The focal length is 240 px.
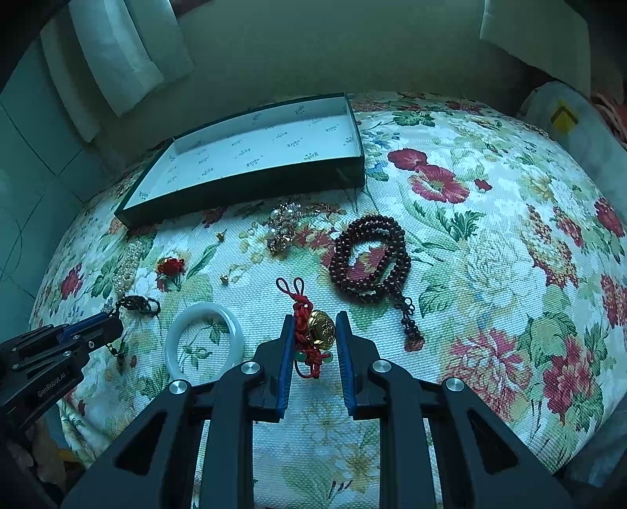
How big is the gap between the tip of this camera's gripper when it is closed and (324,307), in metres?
0.032

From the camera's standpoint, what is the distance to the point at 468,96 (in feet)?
1.461

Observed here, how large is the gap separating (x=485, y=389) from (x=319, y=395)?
0.105 m

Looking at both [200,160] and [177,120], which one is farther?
[177,120]

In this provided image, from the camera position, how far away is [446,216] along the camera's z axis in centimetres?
18.6

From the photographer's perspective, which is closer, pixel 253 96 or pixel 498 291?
pixel 498 291

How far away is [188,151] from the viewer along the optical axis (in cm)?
37.0

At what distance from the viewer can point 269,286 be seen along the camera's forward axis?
0.178 metres

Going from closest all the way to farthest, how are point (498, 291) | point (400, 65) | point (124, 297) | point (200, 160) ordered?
point (498, 291) < point (124, 297) < point (200, 160) < point (400, 65)

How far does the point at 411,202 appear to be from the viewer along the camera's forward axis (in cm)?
20.1

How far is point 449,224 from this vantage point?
0.591 ft

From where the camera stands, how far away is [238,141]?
1.109 feet

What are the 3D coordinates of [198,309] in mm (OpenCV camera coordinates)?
(-91, 36, 169)

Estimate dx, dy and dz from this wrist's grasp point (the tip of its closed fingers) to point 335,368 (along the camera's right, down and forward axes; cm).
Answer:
(1.1, 2.8, 0.7)

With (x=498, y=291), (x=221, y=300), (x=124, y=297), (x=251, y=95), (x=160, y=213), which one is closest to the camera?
(x=498, y=291)

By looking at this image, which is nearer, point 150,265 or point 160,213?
point 150,265

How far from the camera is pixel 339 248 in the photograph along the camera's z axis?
173 millimetres

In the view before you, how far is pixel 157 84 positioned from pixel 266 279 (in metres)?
0.541

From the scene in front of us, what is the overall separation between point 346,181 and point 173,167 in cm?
32.1

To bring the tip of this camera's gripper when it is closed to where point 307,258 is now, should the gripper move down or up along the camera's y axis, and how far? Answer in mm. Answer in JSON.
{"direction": "up", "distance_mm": 39}

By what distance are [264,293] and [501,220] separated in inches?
8.64

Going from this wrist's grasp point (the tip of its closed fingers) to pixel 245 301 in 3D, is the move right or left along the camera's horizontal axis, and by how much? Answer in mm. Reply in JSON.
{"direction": "left", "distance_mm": 55}

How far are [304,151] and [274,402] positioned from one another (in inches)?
10.92

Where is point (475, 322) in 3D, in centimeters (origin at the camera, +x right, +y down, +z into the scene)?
(10.7, 4.1, 13.2)

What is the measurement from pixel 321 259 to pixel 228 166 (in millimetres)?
208

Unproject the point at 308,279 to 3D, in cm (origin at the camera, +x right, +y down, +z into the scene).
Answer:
(-0.6, 1.3, 17.5)

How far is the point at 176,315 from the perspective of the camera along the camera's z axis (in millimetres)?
177
